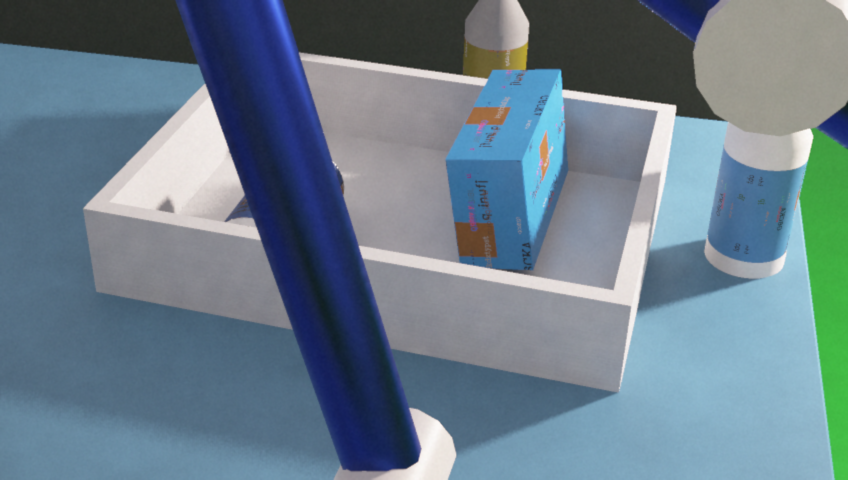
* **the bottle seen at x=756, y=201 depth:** 912 millimetres
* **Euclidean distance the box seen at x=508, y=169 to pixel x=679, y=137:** 315 millimetres
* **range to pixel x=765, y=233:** 927 millimetres
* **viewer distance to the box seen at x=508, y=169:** 888 millimetres
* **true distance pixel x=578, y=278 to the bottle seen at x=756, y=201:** 147 millimetres
